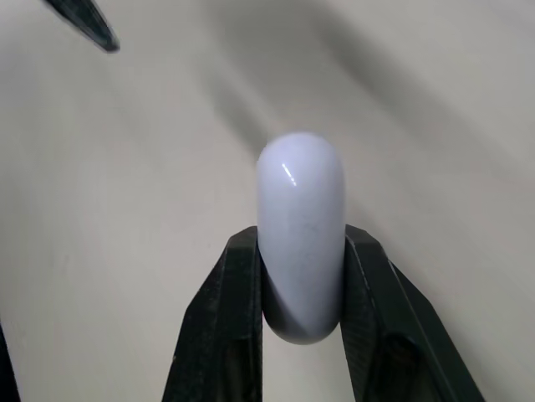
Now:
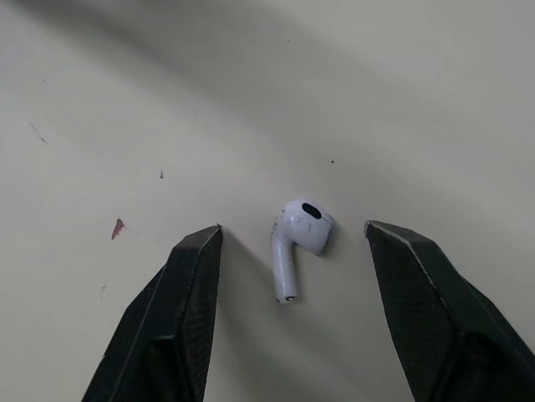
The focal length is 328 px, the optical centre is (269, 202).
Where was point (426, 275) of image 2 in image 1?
on the gripper
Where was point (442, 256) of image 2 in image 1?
on the gripper
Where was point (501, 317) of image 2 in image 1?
on the gripper
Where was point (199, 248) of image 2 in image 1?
on the gripper
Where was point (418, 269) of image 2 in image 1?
on the gripper
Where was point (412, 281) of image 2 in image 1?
on the gripper
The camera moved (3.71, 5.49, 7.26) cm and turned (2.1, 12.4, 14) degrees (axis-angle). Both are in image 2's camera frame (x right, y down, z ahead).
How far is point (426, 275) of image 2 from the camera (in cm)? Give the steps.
Match in image 1: it moves with the camera, so can't triangulate
Depth by eye ~ 6.7 cm
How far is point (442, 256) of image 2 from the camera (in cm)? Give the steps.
Match in image 1: it moves with the camera, so can't triangulate
Depth by eye ~ 7.2 cm
